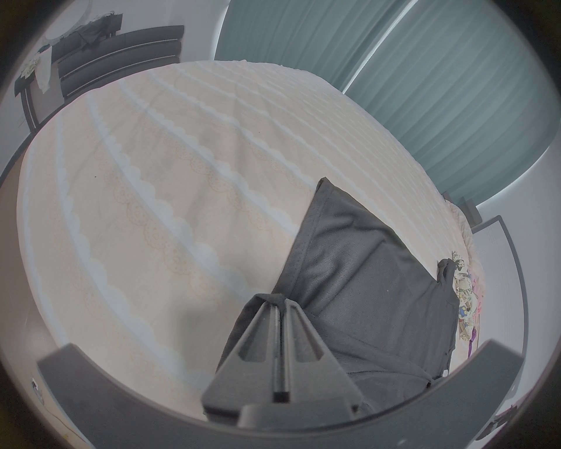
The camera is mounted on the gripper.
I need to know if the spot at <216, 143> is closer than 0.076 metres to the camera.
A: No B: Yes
A: No
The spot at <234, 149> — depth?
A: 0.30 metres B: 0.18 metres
B: 0.18 metres
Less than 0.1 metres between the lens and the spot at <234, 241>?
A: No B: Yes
A: No
